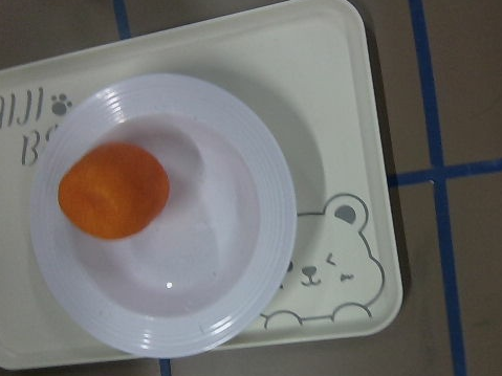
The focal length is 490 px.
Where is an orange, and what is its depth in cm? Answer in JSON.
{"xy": [113, 191], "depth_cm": 33.9}
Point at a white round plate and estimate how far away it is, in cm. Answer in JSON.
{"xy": [170, 290], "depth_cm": 41.0}
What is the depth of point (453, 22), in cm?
36.3
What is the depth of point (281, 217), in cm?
38.0
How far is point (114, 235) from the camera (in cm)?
35.1
